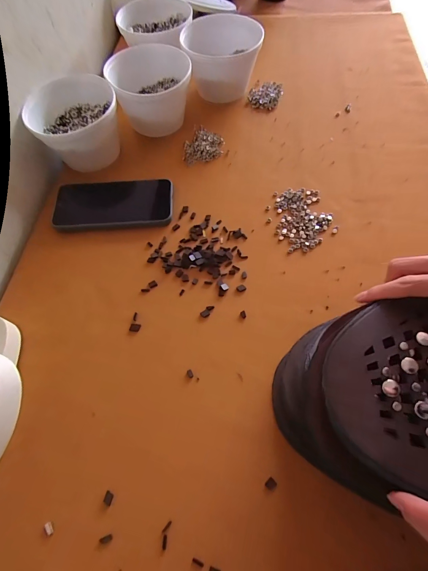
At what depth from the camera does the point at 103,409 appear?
0.302 m

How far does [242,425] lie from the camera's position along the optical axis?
0.953 ft

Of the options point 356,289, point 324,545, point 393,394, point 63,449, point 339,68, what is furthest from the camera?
point 339,68

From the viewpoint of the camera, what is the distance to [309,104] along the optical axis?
1.616 ft

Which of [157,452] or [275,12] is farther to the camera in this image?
[275,12]

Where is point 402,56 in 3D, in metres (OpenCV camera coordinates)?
(0.344, -0.418, 0.536)

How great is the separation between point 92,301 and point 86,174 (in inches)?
8.06

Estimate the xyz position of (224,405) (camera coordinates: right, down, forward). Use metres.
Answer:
(0.011, 0.122, 0.299)

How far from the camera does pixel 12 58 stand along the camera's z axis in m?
0.379

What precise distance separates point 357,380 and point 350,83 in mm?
527

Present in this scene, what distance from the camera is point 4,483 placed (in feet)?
0.915

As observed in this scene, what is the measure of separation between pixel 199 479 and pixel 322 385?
14.5 centimetres

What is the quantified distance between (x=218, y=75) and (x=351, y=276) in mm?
376

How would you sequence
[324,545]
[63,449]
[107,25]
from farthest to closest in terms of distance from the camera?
[107,25] → [63,449] → [324,545]

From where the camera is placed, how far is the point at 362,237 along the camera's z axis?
382mm

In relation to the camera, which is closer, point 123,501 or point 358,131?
point 123,501

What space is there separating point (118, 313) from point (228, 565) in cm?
25.8

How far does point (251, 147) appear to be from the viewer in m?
0.461

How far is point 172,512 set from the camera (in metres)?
0.261

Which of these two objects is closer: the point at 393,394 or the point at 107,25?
the point at 393,394

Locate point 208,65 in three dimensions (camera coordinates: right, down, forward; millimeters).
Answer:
(-9, -335, 448)

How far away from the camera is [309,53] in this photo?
54.5 centimetres

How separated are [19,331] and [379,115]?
1.986 ft
